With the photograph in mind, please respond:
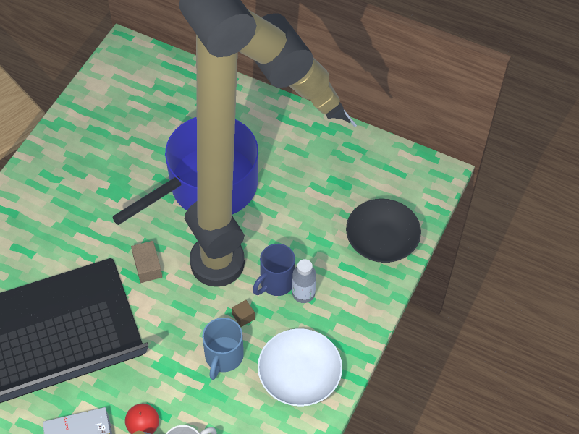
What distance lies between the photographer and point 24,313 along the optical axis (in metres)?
2.265

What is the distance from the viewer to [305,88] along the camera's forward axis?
6.469 feet

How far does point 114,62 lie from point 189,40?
188 millimetres

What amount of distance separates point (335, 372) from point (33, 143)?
34.84 inches

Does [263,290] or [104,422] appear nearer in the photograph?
[104,422]

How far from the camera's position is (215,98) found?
183.7cm

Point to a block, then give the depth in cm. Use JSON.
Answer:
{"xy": [243, 313], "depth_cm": 224.5}

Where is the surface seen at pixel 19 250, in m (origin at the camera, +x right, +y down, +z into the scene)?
(-0.577, 0.072, 2.359)

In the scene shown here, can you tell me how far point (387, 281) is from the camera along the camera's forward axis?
7.636ft

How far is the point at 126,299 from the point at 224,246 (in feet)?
0.823

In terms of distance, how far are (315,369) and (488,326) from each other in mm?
1002

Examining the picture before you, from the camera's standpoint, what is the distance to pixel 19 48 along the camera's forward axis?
11.826ft

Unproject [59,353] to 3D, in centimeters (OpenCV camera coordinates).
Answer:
(-46.2, 27.5, 221.6)

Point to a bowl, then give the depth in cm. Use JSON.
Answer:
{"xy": [383, 230], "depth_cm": 239.0}

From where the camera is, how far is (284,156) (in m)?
2.497

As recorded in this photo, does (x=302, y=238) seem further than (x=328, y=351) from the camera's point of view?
Yes

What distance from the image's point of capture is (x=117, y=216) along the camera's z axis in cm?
223.6

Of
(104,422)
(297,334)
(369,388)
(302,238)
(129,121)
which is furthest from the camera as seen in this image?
(369,388)

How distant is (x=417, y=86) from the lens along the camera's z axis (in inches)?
93.03
